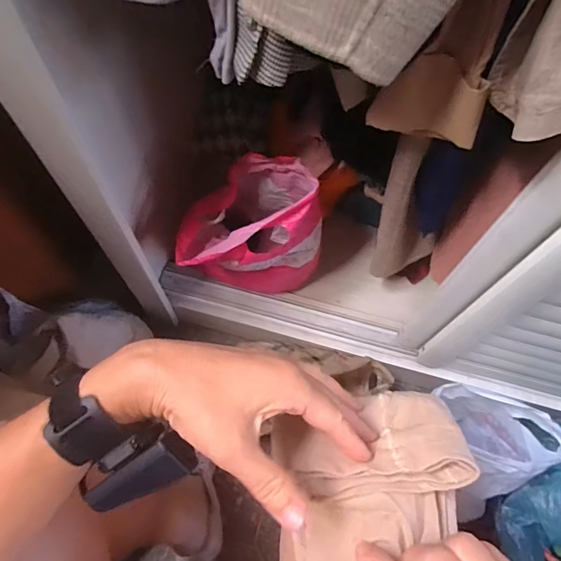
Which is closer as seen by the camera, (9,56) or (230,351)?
(230,351)

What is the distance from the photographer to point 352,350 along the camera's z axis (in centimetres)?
83.6

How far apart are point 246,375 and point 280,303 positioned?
0.597 m

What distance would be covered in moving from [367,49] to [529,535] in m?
0.651

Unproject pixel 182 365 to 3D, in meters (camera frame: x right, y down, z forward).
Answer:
(-0.060, 0.052, 0.250)

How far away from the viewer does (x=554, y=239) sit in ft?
1.346

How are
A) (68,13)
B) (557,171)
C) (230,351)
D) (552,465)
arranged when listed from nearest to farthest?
(230,351), (557,171), (68,13), (552,465)

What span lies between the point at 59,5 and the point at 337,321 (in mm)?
666

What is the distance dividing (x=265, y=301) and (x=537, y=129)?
1.988 feet

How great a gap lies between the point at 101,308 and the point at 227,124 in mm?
443

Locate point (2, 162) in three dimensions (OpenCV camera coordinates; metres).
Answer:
(-0.475, -0.202, 0.698)

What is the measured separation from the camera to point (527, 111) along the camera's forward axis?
1.022 feet

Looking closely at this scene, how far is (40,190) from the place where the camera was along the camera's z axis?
809mm

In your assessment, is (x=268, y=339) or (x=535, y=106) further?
(x=268, y=339)

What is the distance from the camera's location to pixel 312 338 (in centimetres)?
84.7

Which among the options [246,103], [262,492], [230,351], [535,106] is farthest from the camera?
[246,103]

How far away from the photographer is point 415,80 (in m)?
0.376

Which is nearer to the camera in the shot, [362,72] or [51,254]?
[362,72]

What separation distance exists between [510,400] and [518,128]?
447mm

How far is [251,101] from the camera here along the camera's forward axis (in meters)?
0.804

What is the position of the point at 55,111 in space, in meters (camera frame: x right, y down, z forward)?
(-0.243, -0.183, 0.440)

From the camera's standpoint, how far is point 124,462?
26.1cm

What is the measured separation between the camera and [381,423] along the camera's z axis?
332 mm
